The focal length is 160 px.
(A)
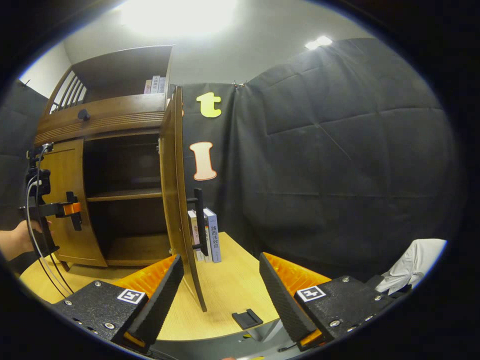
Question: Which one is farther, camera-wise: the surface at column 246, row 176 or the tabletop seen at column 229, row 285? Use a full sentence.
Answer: Of the surface at column 246, row 176 and the tabletop seen at column 229, row 285, the camera is farther from the surface at column 246, row 176.

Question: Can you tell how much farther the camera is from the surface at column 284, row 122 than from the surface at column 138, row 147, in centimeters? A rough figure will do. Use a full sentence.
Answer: The distance from the camera to the surface at column 284, row 122 exceeds that to the surface at column 138, row 147 by 13 cm.

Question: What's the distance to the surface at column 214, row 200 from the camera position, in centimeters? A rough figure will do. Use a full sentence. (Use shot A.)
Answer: Measured from the camera, the surface at column 214, row 200 is 116 cm away.

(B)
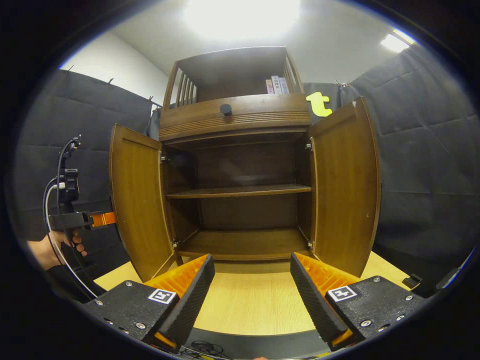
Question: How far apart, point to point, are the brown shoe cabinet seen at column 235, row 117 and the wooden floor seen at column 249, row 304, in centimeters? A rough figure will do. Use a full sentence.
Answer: In the real scene, the brown shoe cabinet seen at column 235, row 117 and the wooden floor seen at column 249, row 304 are separated by 65 cm, point to point.

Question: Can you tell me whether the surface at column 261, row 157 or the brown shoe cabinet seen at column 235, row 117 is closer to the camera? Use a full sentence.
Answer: Weighing the surface at column 261, row 157 against the brown shoe cabinet seen at column 235, row 117 for camera distance, the nearer is the brown shoe cabinet seen at column 235, row 117.

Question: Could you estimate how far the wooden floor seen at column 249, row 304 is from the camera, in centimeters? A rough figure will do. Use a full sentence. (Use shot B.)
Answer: Along the camera's viewing axis, the wooden floor seen at column 249, row 304 is 33 cm out.

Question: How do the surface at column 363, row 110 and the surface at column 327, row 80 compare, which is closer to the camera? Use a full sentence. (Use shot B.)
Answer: When the surface at column 363, row 110 and the surface at column 327, row 80 are compared by distance to the camera, the closer is the surface at column 363, row 110.

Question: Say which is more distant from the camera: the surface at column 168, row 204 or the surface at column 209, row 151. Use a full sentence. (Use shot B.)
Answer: Of the two, the surface at column 168, row 204 and the surface at column 209, row 151, the farther is the surface at column 209, row 151.

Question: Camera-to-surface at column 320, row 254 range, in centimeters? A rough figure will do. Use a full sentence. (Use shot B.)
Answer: The distance from the camera to the surface at column 320, row 254 is 41 cm.

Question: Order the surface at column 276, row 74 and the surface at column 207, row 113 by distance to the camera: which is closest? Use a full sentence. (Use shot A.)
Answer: Looking at the surface at column 276, row 74 and the surface at column 207, row 113, the camera sits closer to the surface at column 276, row 74.

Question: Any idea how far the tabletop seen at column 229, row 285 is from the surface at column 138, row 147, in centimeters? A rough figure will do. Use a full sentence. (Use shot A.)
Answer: The distance from the tabletop seen at column 229, row 285 to the surface at column 138, row 147 is 77 cm.

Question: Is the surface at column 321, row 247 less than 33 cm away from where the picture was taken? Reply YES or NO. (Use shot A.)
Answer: NO

